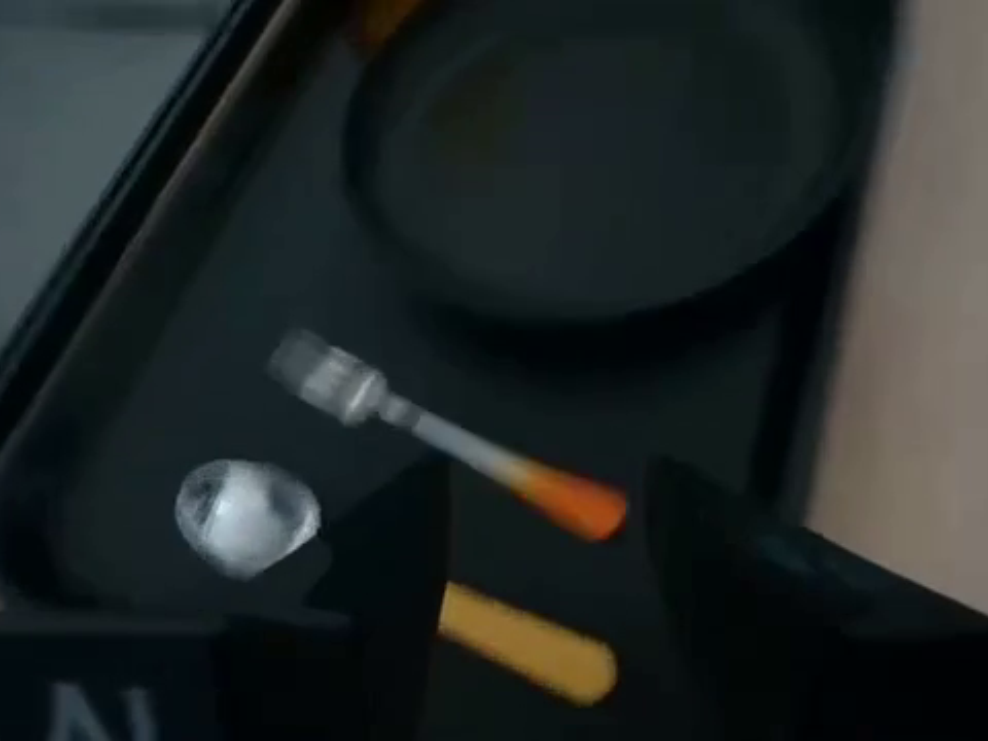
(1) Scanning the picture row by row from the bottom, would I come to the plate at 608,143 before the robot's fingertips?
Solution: No
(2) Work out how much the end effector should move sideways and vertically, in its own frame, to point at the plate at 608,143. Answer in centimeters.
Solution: Right: 4.6 centimeters; up: 5.1 centimeters
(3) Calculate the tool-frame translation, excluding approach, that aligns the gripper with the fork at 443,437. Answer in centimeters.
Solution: Left: 3.6 centimeters; down: 7.4 centimeters
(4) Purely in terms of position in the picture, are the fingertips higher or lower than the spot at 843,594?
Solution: Higher
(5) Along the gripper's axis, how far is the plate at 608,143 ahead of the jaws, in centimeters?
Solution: Approximately 27.4 centimeters
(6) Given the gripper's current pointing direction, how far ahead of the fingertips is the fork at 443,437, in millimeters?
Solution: Approximately 178 millimeters
